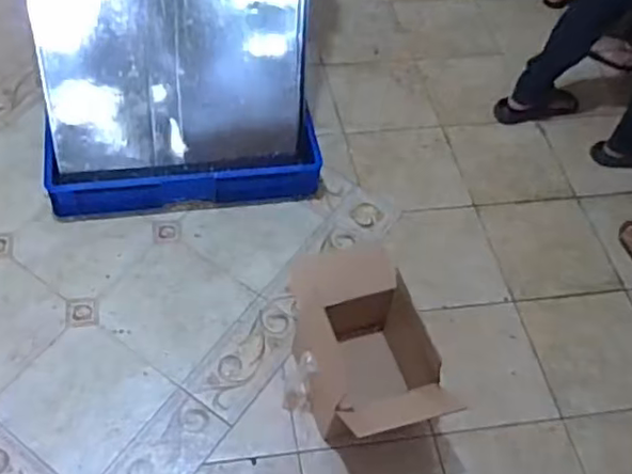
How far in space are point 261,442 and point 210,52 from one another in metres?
0.901

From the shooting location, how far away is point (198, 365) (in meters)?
1.471

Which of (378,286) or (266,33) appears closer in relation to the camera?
(378,286)

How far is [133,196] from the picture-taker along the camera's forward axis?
64.76 inches

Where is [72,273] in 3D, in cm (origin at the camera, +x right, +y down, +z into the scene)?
(-60.1, 9.1, 155.8)

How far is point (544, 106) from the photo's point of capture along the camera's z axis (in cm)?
198.4

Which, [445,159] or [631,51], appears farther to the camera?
[631,51]

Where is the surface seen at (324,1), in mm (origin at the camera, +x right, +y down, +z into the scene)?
(24, -804, 2259)

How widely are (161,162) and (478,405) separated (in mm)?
965

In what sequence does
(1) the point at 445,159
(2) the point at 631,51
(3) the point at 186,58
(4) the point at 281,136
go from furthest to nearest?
(2) the point at 631,51
(1) the point at 445,159
(4) the point at 281,136
(3) the point at 186,58

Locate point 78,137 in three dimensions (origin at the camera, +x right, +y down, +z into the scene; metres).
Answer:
(-0.581, -0.245, 1.554)

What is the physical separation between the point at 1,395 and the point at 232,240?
0.657 m

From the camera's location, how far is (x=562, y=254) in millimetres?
1748

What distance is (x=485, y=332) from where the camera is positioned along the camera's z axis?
1.628 meters

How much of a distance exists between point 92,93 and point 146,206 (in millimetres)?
315

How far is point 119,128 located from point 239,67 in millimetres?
331

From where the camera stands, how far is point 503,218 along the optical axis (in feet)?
5.957

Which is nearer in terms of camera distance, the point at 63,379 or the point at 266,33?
the point at 63,379

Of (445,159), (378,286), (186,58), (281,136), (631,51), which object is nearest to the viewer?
(378,286)

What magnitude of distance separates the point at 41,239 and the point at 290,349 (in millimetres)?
693

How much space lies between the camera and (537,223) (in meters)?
1.801

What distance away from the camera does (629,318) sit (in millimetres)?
1673

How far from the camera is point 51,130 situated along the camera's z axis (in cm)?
153.2
